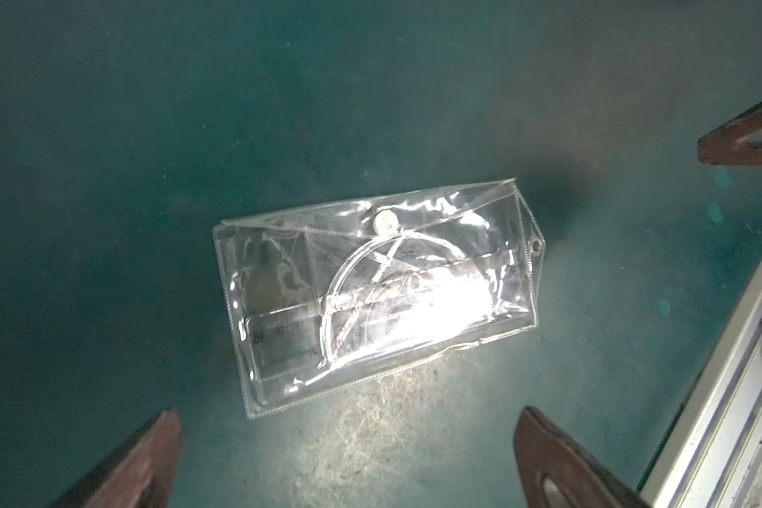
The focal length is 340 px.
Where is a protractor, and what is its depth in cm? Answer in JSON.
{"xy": [402, 282], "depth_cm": 18.8}
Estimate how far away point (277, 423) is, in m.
0.17
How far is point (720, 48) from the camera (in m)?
0.27
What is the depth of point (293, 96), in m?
0.18
